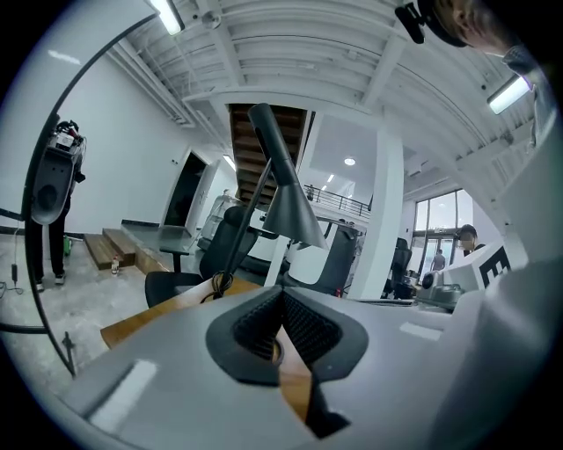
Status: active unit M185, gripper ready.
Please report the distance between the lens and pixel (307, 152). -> 4.5ft
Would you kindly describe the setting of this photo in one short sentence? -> It is an indoor workspace with white walls and a high white ceiling.
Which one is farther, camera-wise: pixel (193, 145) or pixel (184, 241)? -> pixel (193, 145)
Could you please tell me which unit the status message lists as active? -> Unit M185
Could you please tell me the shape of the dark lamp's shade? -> Roughly a cone
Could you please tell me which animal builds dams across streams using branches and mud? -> Beavers build dams across streams using branches and mud.
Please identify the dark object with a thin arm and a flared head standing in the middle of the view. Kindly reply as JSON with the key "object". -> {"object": "desk lamp"}
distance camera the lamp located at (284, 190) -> 0.8ft
